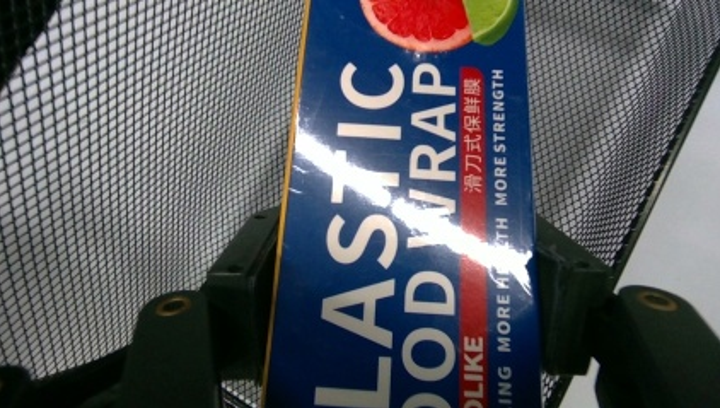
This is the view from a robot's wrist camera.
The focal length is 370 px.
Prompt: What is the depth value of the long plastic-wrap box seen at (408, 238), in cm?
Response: ~7.8 centimeters

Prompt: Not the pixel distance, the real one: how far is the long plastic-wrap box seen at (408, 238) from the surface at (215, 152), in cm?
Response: ~18.8 centimeters

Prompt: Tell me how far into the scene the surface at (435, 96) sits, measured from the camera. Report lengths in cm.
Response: ~8.5 centimeters

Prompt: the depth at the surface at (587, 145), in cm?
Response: ~19.2 centimeters

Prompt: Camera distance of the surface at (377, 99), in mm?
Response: ~86 millimeters

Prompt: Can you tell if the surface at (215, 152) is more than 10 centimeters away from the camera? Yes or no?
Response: yes

